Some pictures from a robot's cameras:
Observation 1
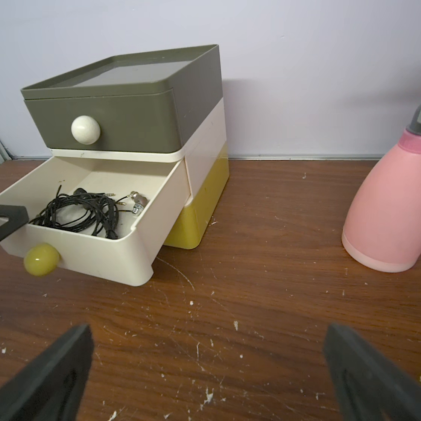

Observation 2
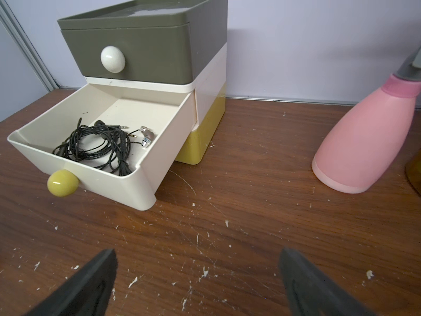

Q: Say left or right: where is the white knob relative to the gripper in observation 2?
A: Left.
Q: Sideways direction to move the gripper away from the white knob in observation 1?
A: Right.
